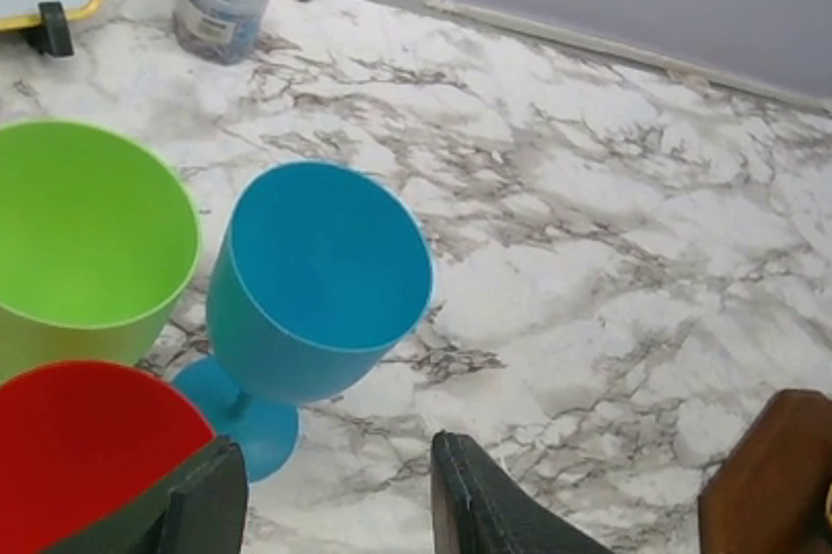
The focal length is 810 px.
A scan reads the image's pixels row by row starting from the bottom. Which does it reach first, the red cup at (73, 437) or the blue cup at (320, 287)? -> the red cup
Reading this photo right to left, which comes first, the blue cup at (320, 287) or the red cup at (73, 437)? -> the blue cup
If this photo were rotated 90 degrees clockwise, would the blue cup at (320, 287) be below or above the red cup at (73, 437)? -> below
